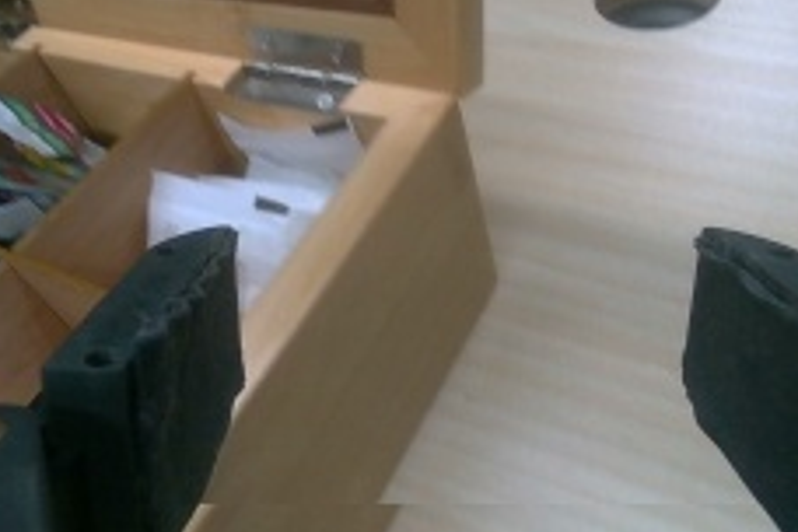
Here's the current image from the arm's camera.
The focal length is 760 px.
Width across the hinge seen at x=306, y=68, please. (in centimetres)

1.9cm

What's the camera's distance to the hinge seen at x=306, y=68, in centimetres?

20.2cm

